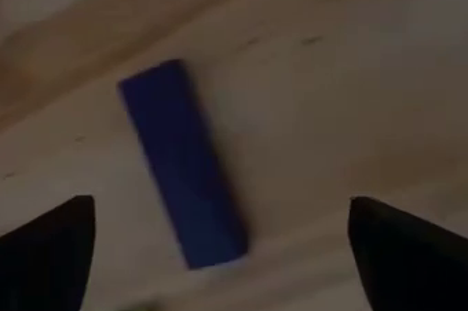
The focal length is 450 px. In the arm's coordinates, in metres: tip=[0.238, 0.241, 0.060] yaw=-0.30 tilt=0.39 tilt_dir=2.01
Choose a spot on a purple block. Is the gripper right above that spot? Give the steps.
Purple block: at (182, 160)
Where the gripper would land: (252, 186)
Error right in the picture ≈ -0.023 m
Error up in the picture ≈ 0.011 m
Picture right, in the arm's axes = (cos(yaw), sin(yaw)) = (cos(-0.30), sin(-0.30)) = (0.955, -0.296)
Picture up, in the arm's axes = (-sin(yaw), cos(yaw)) = (0.296, 0.955)
Move = error right * picture right + error up * picture up = -0.023 * (0.955, -0.296) + 0.011 * (0.296, 0.955) = (-0.019, 0.017) m
Target = tip + move = (0.238, 0.241) + (-0.019, 0.017) = (0.219, 0.258) m
Distance to move = sqrt((-0.019)^2 + 0.017^2) = 0.025 m
Lined up (within 0.02 m)? 0.025 >= 0.02, so no
